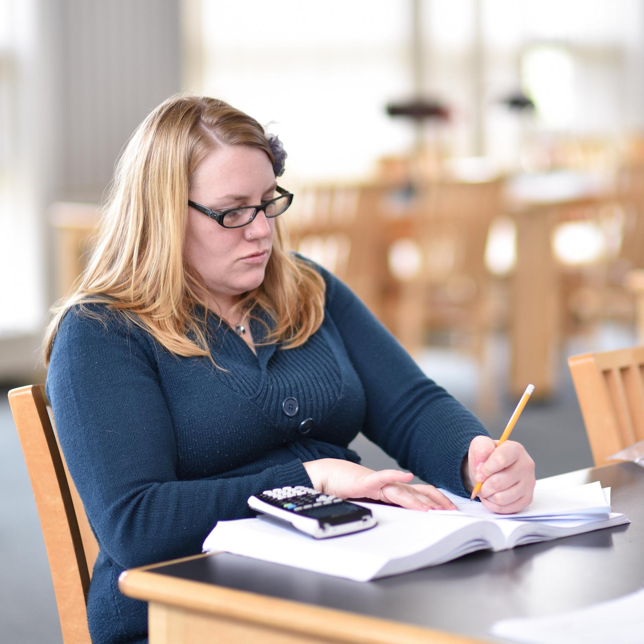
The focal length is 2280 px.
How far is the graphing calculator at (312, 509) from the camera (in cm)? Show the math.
Edges: (263, 491), (366, 529)
True span ≈ 11.5 cm
Span in pixels = √((366 - 263)² + (529 - 491)²) = 110 px
Depth = focal length × true span / span in pixels = 2280 × 11.5 / 110 = 238.4 cm
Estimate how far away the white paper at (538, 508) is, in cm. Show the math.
Edges: (438, 511), (610, 504)
True span ≈ 18.6 cm
Span in pixels = √((610 - 438)² + (511 - 504)²) = 172 px
Depth = focal length × true span / span in pixels = 2280 × 18.6 / 172 = 246.6 cm
